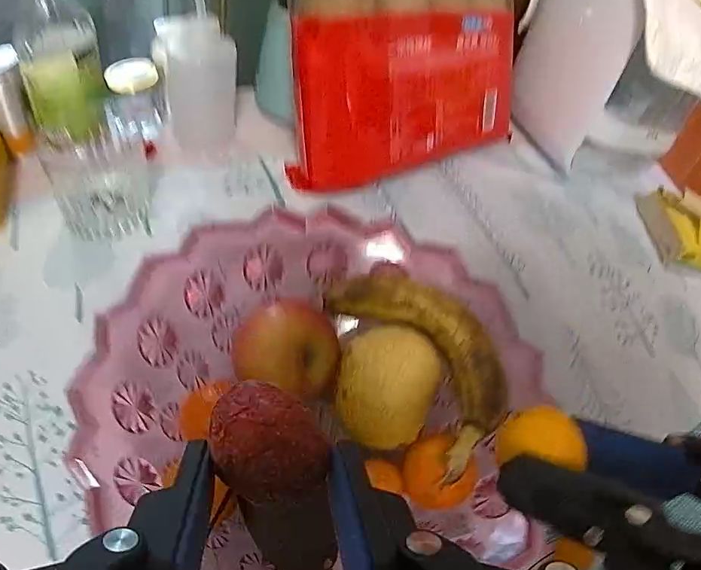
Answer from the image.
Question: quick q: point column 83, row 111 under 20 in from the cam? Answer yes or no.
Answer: Yes.

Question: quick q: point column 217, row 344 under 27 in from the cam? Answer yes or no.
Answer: Yes.

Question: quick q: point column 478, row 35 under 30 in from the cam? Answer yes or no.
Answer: Yes.

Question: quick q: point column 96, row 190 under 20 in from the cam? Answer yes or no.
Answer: Yes.

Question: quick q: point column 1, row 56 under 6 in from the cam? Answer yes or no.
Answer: No.

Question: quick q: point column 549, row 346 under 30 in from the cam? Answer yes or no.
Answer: Yes.

